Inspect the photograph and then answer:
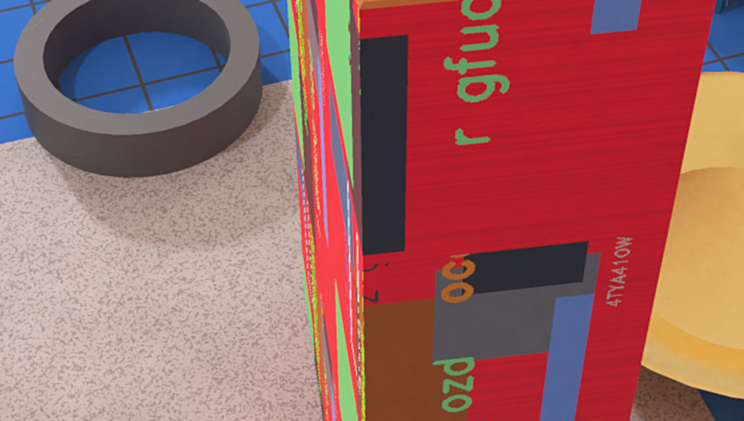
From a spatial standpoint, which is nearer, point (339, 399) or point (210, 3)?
point (339, 399)

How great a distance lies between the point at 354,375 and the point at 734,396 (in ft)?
0.68

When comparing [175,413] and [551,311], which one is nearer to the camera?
[551,311]

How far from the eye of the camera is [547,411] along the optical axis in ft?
1.10

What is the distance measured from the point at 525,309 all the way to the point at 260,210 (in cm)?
30.2

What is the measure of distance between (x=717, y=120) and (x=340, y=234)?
30.9 centimetres

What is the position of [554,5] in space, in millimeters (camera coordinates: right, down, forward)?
(29, -33, 250)

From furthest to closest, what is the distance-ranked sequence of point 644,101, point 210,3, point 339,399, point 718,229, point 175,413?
point 210,3
point 718,229
point 175,413
point 339,399
point 644,101

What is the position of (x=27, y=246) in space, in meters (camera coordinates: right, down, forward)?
(-0.131, 0.014, 0.588)

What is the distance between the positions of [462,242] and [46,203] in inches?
13.53

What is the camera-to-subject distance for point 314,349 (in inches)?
21.22

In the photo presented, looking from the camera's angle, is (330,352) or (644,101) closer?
(644,101)

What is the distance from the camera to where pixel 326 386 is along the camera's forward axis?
47.9 cm

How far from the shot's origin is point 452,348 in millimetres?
315

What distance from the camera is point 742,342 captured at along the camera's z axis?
550 millimetres

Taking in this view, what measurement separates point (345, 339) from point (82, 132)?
0.26 meters

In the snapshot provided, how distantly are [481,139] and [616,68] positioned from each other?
0.03 metres

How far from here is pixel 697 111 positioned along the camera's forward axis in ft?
2.01

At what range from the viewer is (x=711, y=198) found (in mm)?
597

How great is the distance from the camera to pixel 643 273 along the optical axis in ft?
1.00

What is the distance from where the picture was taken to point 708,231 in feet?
1.92

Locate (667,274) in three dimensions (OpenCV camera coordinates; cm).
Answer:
(10.9, 2.3, 57.2)

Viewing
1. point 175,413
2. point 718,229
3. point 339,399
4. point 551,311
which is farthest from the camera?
point 718,229
